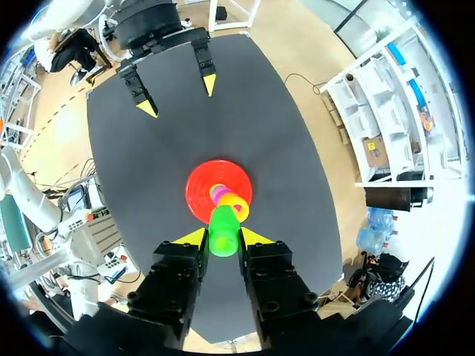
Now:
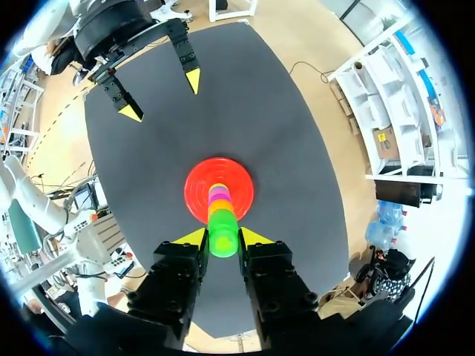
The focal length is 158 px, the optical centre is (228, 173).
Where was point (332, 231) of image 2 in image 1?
[326, 233]
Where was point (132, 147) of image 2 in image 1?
[134, 147]
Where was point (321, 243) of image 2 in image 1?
[316, 244]
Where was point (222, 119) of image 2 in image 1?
[223, 125]
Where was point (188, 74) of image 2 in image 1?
[205, 78]
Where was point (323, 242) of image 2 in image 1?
[318, 243]
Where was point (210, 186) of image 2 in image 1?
[211, 187]
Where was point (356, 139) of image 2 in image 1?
[346, 148]
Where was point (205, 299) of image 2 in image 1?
[202, 302]
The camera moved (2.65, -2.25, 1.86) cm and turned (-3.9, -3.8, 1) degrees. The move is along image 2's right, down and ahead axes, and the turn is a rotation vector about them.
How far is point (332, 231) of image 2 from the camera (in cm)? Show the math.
Same point in image 1: (326, 233)
Lens distortion: too large to triangulate
Estimated depth: about 41.8 cm
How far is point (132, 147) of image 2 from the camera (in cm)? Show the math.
Same point in image 1: (134, 147)
Lens distortion: too large to triangulate
Estimated depth: about 37.5 cm
